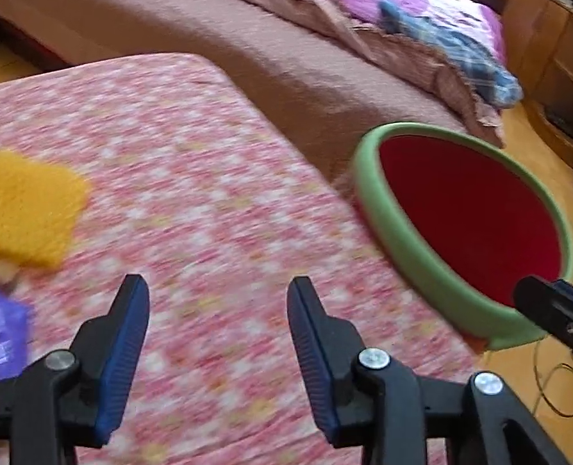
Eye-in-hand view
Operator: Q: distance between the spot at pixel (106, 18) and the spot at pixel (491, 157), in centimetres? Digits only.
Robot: 96.4
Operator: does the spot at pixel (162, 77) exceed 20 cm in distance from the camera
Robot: yes
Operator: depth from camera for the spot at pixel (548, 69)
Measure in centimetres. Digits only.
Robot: 201.4
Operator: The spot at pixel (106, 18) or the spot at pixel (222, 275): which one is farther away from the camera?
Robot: spot at pixel (106, 18)
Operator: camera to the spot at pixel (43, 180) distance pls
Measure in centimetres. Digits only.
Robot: 22.4
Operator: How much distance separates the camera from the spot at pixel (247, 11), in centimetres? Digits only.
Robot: 84.9
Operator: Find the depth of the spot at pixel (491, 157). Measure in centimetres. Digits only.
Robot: 40.6
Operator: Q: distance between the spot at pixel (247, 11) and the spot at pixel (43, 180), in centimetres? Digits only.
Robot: 80.7
